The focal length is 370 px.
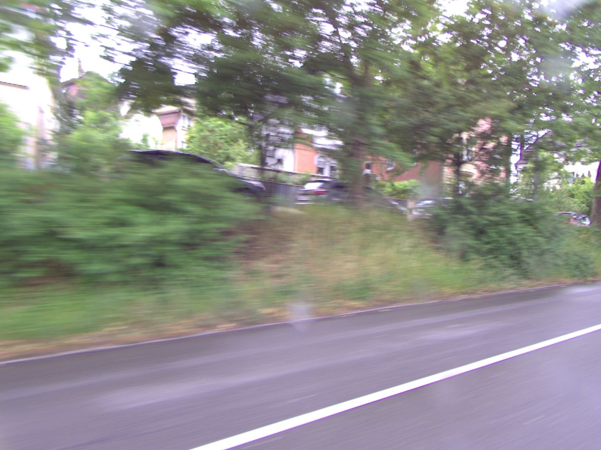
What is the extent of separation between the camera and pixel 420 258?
957cm

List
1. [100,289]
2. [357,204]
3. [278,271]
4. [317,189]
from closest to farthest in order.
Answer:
[100,289] < [278,271] < [357,204] < [317,189]

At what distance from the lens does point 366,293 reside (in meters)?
7.91

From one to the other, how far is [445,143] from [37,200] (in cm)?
1097

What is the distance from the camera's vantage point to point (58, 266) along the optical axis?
21.0ft

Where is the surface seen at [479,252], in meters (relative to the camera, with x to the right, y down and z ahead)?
(5.37, 0.79, 11.12)

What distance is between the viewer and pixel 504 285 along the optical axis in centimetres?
1044

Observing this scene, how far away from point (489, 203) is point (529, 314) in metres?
6.14

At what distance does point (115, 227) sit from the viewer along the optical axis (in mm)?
6781

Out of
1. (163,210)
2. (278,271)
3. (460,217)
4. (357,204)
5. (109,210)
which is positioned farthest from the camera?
(357,204)

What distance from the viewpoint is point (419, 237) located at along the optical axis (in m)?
11.3

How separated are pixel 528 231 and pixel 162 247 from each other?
33.8ft

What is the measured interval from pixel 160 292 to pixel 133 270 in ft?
2.16

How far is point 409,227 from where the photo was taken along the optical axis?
11944mm

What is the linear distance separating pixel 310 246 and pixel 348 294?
1898 millimetres

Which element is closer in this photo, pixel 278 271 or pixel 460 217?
pixel 278 271

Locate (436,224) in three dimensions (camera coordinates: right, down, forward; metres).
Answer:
(4.41, -0.01, 12.09)

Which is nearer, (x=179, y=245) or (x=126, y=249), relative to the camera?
(x=126, y=249)

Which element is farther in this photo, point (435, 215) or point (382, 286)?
point (435, 215)

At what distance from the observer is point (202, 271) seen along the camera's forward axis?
6.72m

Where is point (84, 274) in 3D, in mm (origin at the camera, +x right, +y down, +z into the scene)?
(-3375, 745, 5923)

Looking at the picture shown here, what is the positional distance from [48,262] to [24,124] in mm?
15635

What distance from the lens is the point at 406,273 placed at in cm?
898
